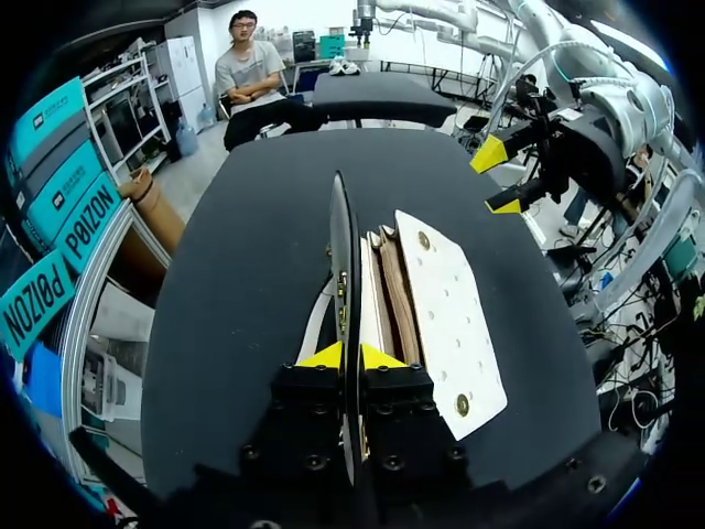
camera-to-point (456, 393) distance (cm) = 14.1
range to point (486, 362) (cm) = 18.2
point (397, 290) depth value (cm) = 17.4
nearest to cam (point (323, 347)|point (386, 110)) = point (323, 347)
